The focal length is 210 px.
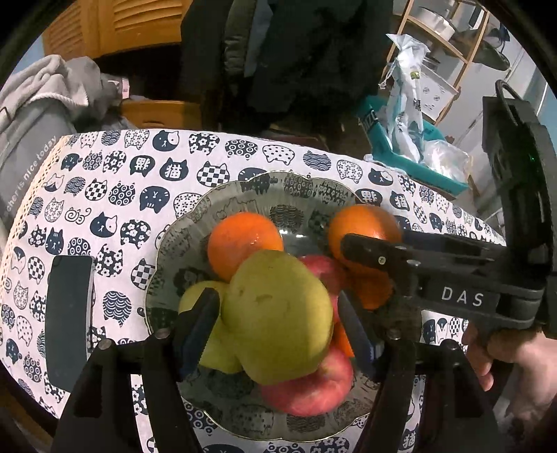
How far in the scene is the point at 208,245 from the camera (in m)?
0.18

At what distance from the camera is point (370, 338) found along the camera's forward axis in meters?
0.07

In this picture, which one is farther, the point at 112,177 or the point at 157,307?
the point at 112,177

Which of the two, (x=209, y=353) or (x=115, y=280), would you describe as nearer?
(x=209, y=353)

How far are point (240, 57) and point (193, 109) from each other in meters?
0.28

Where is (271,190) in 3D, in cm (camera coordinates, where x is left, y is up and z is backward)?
(0.6, 5.3, -25.0)

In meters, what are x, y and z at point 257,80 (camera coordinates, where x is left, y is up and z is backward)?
(0.039, 0.314, -0.352)

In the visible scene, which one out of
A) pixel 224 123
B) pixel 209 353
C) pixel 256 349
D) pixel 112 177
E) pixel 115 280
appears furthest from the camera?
pixel 224 123

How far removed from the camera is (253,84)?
365 millimetres

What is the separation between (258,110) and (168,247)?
0.37 metres

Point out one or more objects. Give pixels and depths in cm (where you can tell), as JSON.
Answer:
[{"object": "yellow-green fruit", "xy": [222, 350], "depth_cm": 12.6}, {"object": "green pear", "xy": [279, 314], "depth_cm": 7.7}, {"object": "dark phone", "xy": [68, 320]}, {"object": "grey patterned bowl", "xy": [243, 185], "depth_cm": 23.7}, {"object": "mandarin", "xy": [243, 240], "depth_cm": 16.8}, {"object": "teal bin", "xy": [428, 175], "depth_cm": 41.0}]

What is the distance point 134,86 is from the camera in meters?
0.50

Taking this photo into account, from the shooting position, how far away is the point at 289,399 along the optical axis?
4.27 inches

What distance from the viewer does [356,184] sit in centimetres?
27.9

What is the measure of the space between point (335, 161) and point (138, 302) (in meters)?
0.30

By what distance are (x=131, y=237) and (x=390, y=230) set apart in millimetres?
261

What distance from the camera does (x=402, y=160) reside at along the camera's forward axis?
38.7 centimetres

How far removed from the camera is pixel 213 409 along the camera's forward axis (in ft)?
0.39
